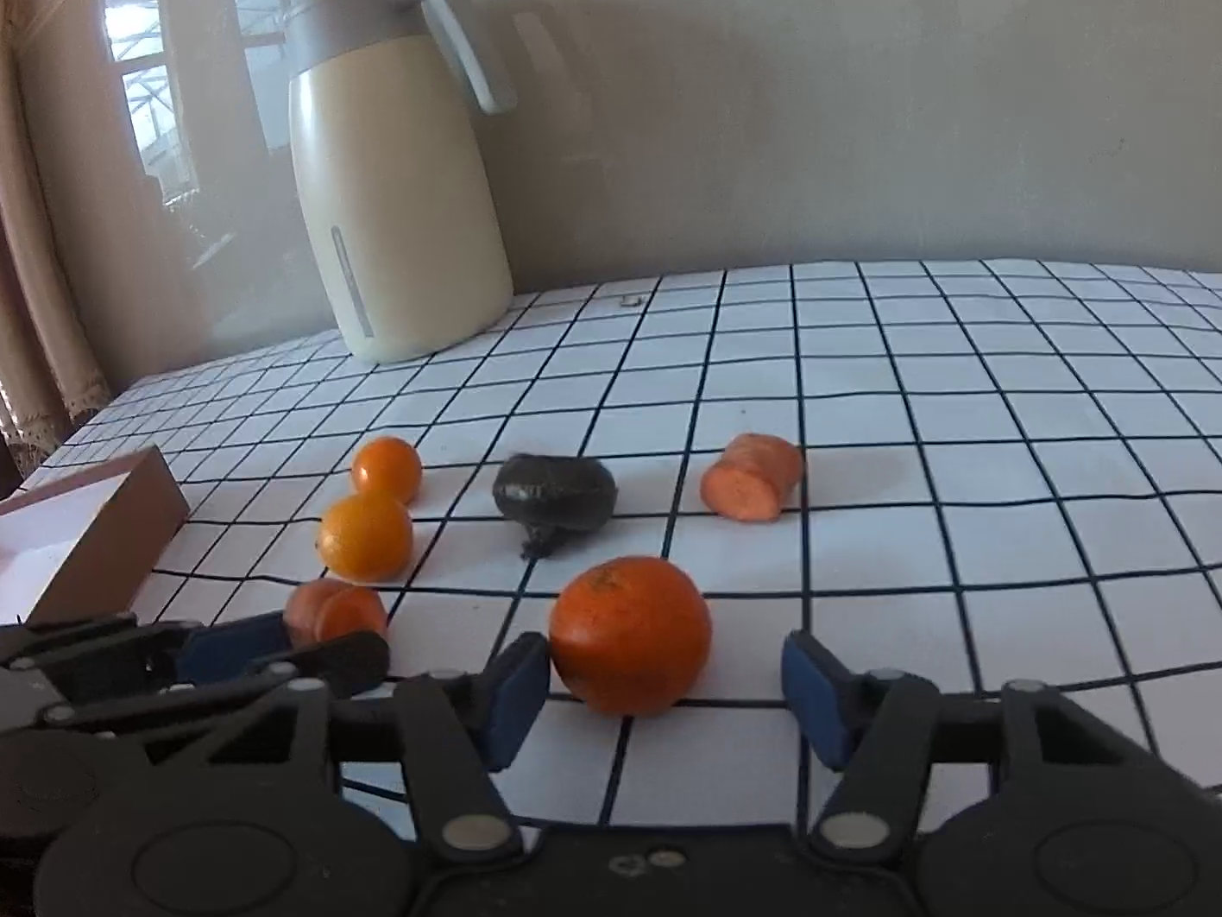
Prompt: If the gripper traveled in a straight line from the camera to each object, which trip would be longer, the small orange fruit near (633, 624) or the tangerine near (388, 464)? Format: JSON
Response: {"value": "the tangerine"}

Prompt: To hide the brown-rimmed box near (124, 507), which half of the photo should you cover, the right or left? Format: JSON
Response: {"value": "left"}

Prompt: If this photo were rotated a full 360 degrees, would the small orange fruit near (633, 624) end up to the left or right of the tangerine near (388, 464)? Format: JSON
Response: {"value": "right"}

Prompt: Which way, left or right, should the robot turn its wrist to bring the tangerine near (388, 464) to the middle of the picture? Format: JSON
Response: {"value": "left"}

Prompt: Which direction, left or right, would you tug the brown-rimmed box near (124, 507) to get it nearer the middle of the image? Format: JSON
Response: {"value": "right"}

Prompt: Suppose a cable pulls the tangerine near (388, 464) and the small orange fruit near (633, 624) toward the lens at the same speed. Does the small orange fruit near (633, 624) arrive first? Format: JSON
Response: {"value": "yes"}

